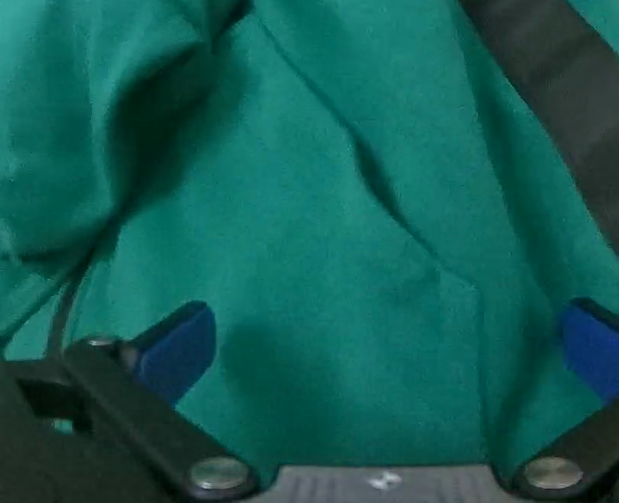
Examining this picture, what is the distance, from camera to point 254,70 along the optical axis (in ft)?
0.684

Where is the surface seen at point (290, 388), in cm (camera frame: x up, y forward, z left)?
(-3.9, 16.3, 0.6)

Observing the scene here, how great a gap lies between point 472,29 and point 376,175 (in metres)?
0.052

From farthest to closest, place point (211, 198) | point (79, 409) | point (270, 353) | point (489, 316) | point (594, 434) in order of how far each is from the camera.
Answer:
point (211, 198) → point (270, 353) → point (489, 316) → point (79, 409) → point (594, 434)

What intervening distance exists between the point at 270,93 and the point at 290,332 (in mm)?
86

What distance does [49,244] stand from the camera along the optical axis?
236mm

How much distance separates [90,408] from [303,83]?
0.140m

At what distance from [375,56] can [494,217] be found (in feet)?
0.199

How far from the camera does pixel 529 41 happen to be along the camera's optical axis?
147 mm

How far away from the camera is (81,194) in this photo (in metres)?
0.224

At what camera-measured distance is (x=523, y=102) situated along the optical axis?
0.143 m

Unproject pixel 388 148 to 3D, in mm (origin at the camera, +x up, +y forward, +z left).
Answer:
(28, 156, -22)

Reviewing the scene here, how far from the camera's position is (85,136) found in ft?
0.708

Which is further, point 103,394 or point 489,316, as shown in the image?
point 489,316

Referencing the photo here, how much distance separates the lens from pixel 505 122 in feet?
0.471

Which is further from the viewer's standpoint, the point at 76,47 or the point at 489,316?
the point at 76,47

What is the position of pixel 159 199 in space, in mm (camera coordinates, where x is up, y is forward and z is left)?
(19, 220, 59)

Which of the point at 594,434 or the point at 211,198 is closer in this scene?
the point at 594,434

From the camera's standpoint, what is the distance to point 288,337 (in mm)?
168

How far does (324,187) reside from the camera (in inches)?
6.83

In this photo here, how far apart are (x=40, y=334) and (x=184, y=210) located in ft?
0.335

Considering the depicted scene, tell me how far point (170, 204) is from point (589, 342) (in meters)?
0.160

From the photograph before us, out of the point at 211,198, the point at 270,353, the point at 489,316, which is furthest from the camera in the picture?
the point at 211,198
